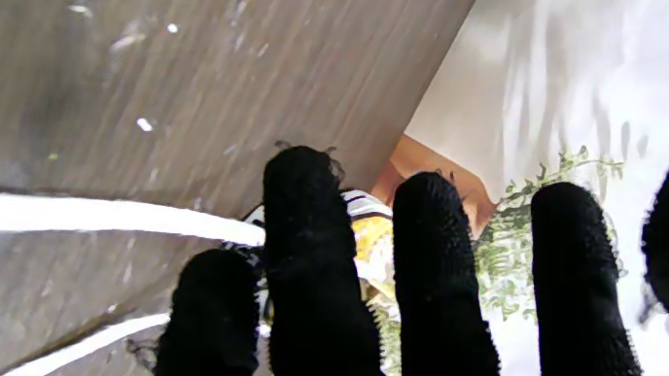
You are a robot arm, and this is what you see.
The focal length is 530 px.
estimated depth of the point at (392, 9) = 0.294 metres
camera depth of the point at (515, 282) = 0.472 metres
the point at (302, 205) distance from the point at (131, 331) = 0.151 metres
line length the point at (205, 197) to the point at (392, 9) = 0.152 metres
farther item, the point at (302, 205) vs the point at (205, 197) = The point at (205, 197)
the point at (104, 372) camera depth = 0.215 metres
